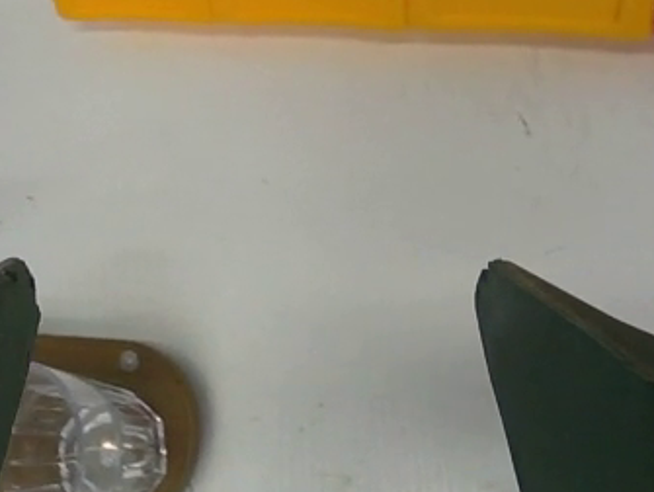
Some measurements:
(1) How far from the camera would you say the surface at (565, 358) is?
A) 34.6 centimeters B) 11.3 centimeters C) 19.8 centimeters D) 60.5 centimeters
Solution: B
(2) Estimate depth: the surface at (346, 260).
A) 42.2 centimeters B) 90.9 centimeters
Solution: A
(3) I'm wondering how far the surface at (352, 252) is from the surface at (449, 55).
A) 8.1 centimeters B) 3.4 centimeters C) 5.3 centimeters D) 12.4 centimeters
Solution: D
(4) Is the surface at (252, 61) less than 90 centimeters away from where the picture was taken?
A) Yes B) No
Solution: A
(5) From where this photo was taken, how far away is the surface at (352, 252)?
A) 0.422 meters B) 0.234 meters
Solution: A
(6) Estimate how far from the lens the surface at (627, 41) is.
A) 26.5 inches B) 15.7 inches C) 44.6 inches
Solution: B
